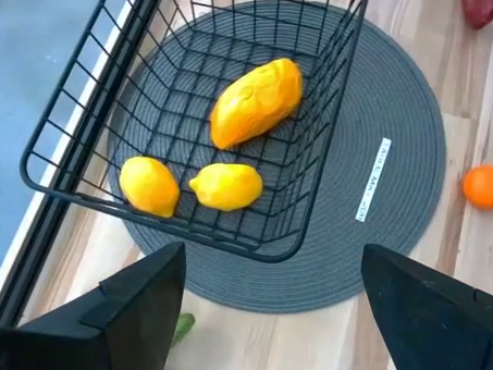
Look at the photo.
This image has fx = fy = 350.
After a horizontal flip of the picture, which one should I tell a viewer is the leftmost, the small white label at pixel (376, 172) or the small yellow lemon at pixel (146, 180)?
The small white label
In the horizontal range covered by the small white label at pixel (376, 172) and the small yellow lemon at pixel (146, 180), is the small yellow lemon at pixel (146, 180) at the right or left end?
Left
